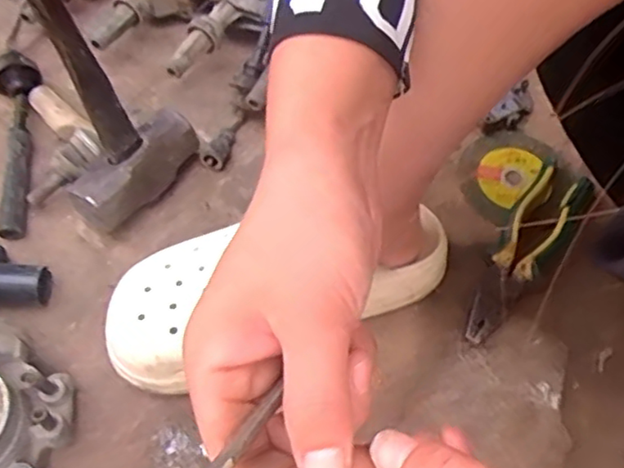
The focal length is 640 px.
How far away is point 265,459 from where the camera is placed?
221 mm

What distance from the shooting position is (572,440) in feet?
1.467

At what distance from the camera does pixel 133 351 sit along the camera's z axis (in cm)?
40.7

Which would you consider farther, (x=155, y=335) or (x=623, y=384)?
(x=623, y=384)

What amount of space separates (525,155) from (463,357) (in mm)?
210

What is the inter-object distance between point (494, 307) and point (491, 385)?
0.060 metres

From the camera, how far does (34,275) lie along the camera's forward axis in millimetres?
458

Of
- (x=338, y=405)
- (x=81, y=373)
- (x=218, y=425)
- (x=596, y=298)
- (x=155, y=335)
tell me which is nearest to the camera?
(x=338, y=405)

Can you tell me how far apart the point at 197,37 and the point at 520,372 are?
1.277ft

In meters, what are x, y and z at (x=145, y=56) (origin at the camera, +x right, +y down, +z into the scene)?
(-0.158, -0.168, 0.613)

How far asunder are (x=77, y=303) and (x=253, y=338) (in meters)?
0.300

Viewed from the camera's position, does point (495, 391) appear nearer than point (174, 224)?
Yes

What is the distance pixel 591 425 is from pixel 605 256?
0.192m

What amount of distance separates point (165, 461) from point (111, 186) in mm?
200

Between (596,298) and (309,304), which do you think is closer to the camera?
(309,304)

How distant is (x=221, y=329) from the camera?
0.720 ft

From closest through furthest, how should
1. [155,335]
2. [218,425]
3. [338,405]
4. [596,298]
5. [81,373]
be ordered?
[338,405] → [218,425] → [155,335] → [81,373] → [596,298]

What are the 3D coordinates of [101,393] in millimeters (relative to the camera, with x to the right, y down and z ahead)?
(-144, 110, 443)

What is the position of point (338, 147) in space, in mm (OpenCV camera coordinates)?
(10, -33, 240)

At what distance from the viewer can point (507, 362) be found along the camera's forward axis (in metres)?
0.473

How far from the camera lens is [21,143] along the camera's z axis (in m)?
0.531

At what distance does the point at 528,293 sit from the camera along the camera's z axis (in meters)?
0.498

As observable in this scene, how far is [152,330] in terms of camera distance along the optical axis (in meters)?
0.410
